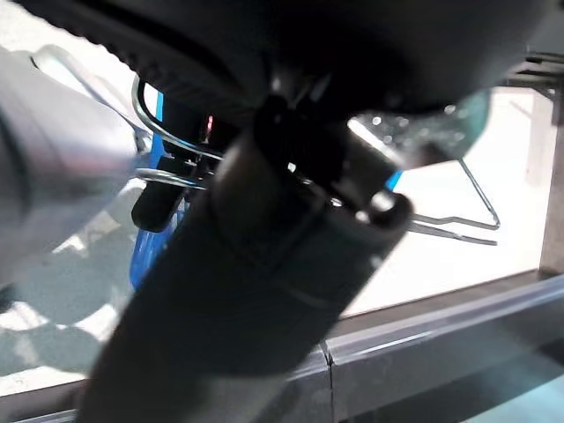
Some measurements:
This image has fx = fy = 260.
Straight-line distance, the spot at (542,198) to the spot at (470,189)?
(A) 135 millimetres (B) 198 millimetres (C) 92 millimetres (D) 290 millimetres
(D)
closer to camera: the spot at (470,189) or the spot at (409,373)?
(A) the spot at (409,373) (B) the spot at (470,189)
(A)
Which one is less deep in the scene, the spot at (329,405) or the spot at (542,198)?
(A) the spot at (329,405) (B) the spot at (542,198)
(A)
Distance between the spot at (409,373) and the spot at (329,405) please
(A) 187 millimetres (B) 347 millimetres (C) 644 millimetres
(A)
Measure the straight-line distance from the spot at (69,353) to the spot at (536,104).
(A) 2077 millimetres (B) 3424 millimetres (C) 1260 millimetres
(C)
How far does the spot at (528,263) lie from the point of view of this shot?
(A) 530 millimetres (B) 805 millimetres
(B)
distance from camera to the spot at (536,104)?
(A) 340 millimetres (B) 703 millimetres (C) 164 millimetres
(B)
